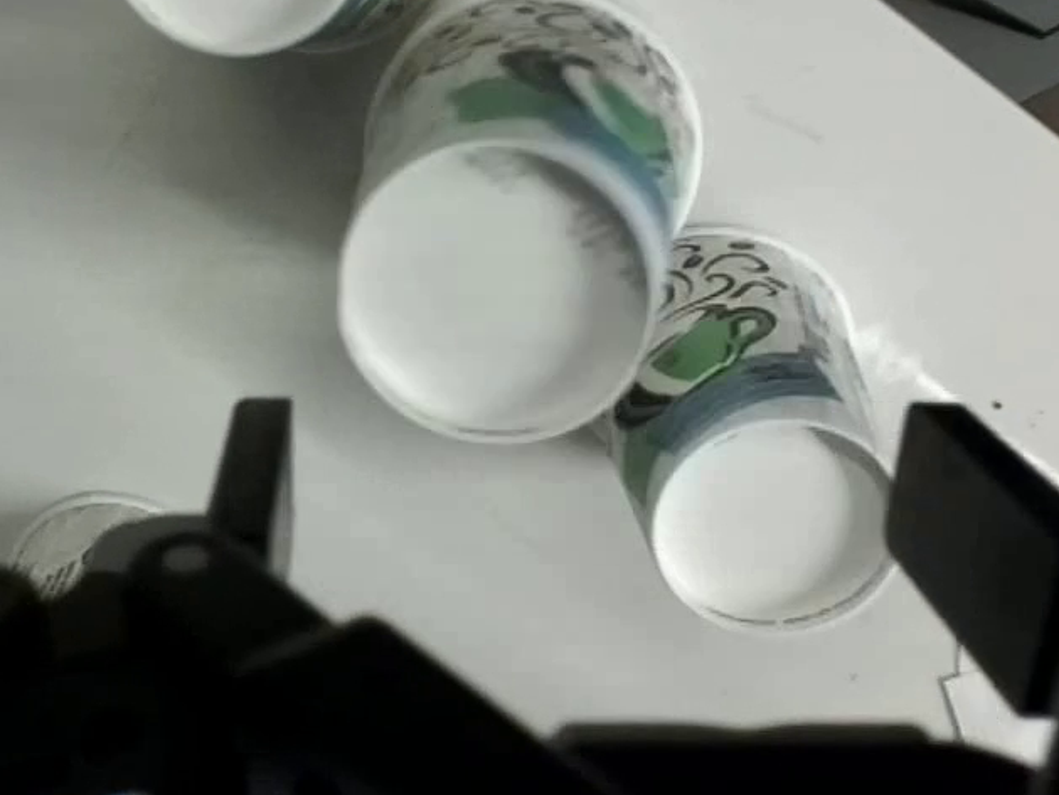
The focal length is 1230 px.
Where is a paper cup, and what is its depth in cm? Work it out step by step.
Location: (743, 430)
Endpoints: (618, 463), (866, 398)
Size in pixels = sqrt((866 - 618)**2 + (463 - 398)**2) = 256 px
Actual size ~ 6.2 cm
Depth = focal length * actual size / size in pixels = 1230 * 6.2 / 256 = 29.8 cm
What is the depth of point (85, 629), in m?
0.12
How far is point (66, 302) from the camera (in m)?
0.42
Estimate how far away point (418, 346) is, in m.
0.26
